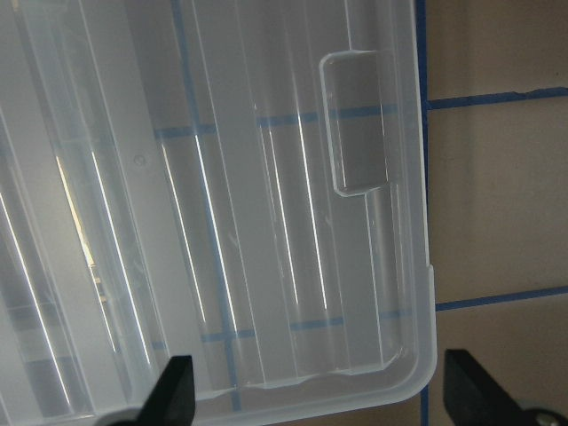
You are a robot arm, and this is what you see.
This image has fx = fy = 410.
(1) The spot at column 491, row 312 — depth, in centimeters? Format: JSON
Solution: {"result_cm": 50.7}
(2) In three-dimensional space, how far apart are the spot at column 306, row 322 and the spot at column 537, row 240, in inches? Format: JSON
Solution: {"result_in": 11.5}
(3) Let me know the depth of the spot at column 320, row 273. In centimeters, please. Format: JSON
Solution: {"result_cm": 47.4}
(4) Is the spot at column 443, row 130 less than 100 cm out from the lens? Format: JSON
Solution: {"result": true}
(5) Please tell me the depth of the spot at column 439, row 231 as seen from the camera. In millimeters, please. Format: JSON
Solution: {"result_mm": 474}
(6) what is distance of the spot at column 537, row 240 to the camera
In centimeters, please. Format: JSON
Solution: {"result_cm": 48.6}
